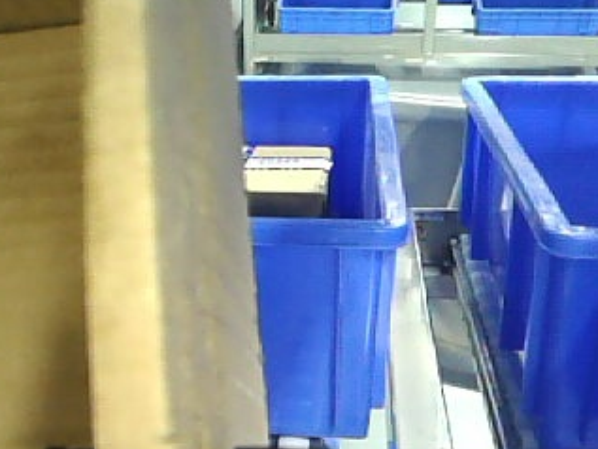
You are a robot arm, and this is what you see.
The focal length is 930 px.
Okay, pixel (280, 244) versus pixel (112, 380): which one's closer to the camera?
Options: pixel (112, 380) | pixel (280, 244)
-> pixel (112, 380)
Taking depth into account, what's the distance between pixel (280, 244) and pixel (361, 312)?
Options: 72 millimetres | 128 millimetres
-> 72 millimetres
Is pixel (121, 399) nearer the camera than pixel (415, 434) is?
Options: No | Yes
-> Yes
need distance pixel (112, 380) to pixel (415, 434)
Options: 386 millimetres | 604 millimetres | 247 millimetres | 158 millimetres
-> 604 millimetres
